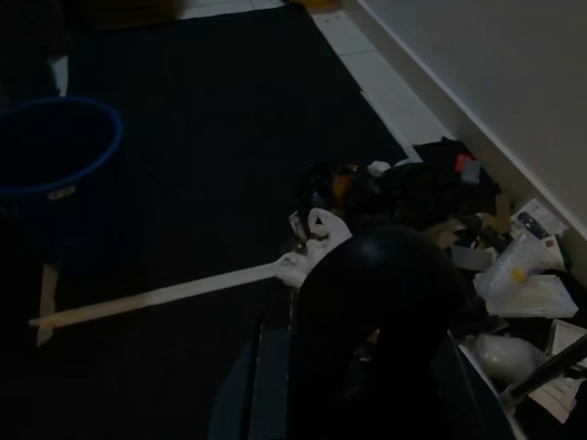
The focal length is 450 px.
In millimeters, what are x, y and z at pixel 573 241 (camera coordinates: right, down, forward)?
(561, 43, 883)

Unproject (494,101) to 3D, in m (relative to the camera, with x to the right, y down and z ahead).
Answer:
(0.475, -0.281, 1.059)

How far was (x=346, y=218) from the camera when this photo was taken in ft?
3.12

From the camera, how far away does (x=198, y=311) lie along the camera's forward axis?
0.86 meters

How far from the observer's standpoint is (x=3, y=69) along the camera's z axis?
96.0 centimetres

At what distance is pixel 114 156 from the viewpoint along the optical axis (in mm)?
790

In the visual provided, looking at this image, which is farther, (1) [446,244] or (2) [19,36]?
(2) [19,36]

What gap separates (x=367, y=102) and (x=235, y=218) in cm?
59.1

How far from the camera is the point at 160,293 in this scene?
0.89 m

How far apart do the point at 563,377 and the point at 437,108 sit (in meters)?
0.79

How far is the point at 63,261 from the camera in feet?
2.88

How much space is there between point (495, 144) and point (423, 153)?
0.18m

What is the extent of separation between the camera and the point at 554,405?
2.333 feet

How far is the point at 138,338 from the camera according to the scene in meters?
0.82

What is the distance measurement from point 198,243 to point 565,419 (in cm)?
74.9

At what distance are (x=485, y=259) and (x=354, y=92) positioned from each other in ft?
2.31

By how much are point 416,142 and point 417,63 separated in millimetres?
281

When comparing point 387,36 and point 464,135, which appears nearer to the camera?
point 464,135

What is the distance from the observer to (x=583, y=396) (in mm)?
716

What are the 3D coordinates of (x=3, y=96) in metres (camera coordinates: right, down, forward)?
(-0.581, -0.246, 0.927)

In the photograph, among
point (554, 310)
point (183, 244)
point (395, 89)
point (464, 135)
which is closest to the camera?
point (554, 310)

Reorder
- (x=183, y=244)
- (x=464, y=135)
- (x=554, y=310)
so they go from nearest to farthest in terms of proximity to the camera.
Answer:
(x=554, y=310), (x=183, y=244), (x=464, y=135)

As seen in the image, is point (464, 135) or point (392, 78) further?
point (392, 78)
